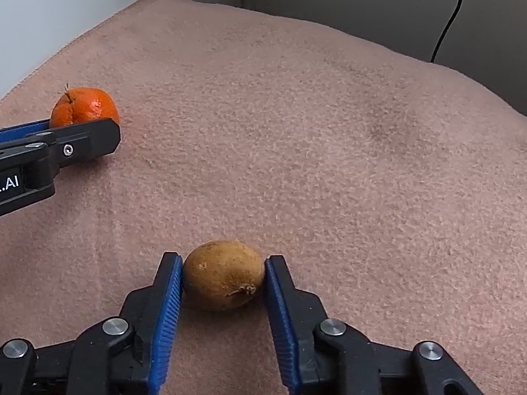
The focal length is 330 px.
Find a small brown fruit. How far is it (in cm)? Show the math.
Location: (224, 275)
Edge pixels: (223, 240), (223, 311)
Size in pixels = 311 - 240 = 71 px
Physical size ≈ 2.5 cm
Depth = focal length × physical size / size in pixels = 330 × 2.5 / 71 = 11.6 cm
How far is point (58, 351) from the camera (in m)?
0.07
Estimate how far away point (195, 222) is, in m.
0.14
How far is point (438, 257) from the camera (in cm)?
11.1
